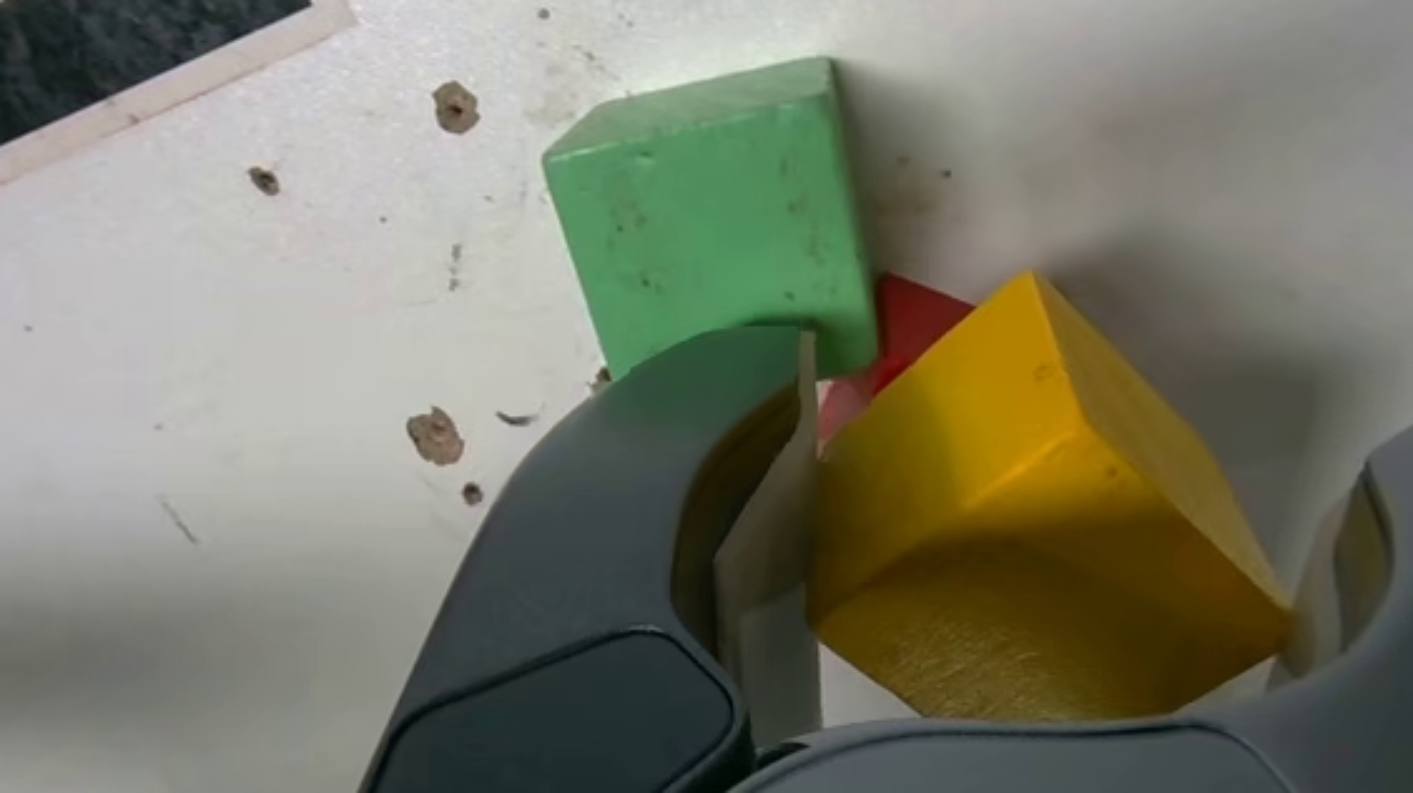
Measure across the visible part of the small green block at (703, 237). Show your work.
True size ≈ 4.2 cm
Opposite edges: (572, 262), (856, 210)
Size in pixels = sqrt((856 - 572)^2 + (262 - 210)^2) = 289 px
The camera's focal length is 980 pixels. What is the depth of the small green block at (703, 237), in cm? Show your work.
Depth = focal length * true size / size in pixels = 980 * 4.2 / 289 = 14.2 cm
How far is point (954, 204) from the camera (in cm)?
17.6
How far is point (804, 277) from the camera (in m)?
0.14
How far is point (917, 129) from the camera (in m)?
0.17
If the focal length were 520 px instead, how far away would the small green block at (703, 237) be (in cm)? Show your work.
Depth = focal length * true size / size in pixels = 520 * 4.2 / 289 = 7.6 cm
